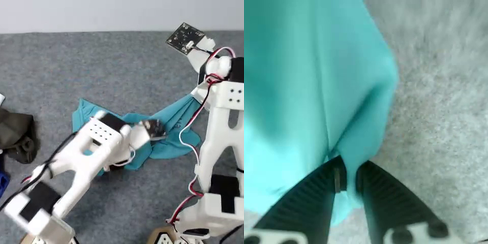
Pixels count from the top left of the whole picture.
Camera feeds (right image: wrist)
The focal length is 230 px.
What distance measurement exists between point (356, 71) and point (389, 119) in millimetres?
40

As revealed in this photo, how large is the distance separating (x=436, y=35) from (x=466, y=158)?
3.68 inches

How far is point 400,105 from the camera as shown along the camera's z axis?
14.8 cm

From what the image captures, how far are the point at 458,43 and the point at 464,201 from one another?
0.128 metres

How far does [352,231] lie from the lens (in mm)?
202

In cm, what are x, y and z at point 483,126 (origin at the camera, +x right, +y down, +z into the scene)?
(8.1, 0.3, 15.9)

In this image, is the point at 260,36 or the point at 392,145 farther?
the point at 392,145

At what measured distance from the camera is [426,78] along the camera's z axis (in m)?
0.141

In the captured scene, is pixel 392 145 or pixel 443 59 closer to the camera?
pixel 443 59

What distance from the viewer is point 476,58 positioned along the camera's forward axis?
136 mm

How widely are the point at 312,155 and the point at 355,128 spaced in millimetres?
35

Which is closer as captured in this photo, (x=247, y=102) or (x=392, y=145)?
(x=247, y=102)

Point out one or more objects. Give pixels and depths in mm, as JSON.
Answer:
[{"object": "teal shirt", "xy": [277, 92], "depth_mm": 134}]

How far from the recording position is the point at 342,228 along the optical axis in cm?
20.0

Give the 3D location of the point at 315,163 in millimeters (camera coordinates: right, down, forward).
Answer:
(-34, 28, 155)

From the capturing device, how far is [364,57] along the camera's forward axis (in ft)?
0.408

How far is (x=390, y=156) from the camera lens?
0.168 m

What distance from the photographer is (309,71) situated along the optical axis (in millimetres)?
128
